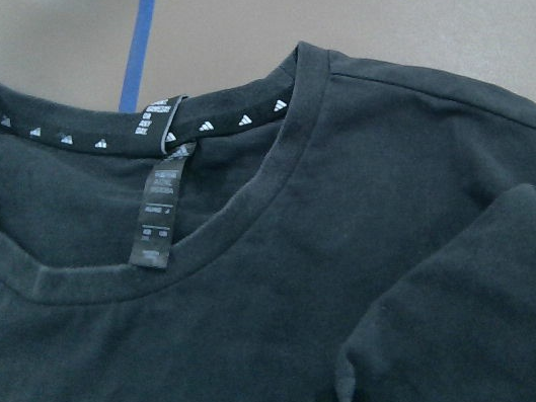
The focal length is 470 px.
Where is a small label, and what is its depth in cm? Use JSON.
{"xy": [153, 236], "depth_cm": 20.6}
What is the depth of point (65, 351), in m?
0.198
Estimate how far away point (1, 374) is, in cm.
19.7
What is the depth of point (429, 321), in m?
0.177
